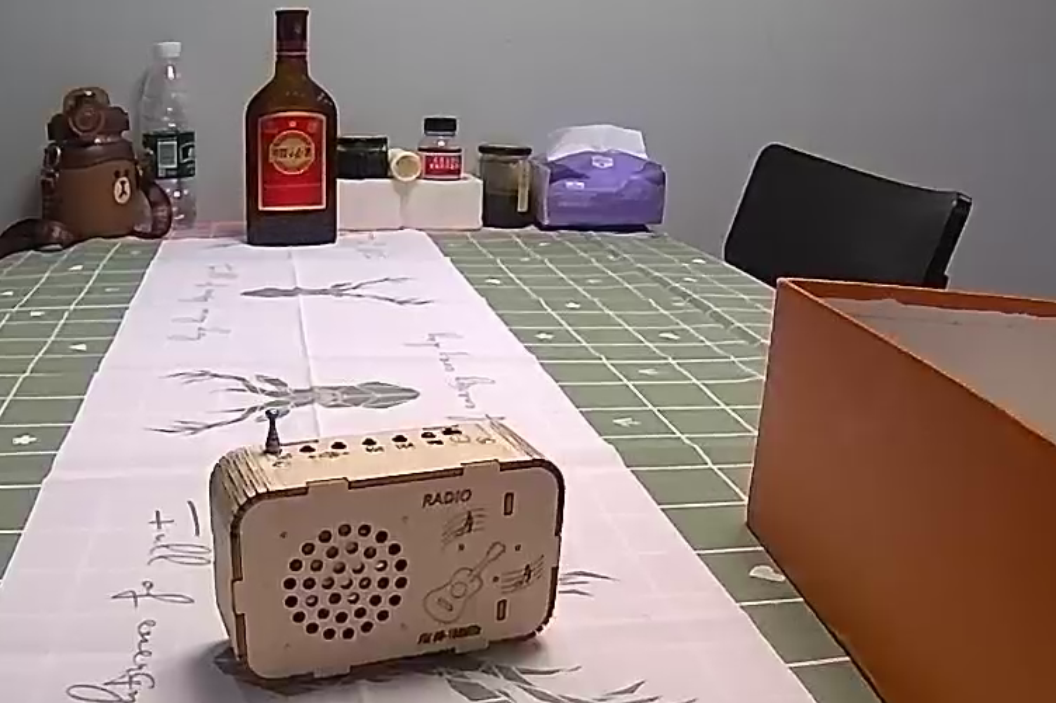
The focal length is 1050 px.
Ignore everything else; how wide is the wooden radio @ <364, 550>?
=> 8 cm
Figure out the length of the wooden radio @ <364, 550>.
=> 12 cm
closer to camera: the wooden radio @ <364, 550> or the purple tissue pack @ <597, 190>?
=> the wooden radio
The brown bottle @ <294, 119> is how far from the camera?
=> 104 cm
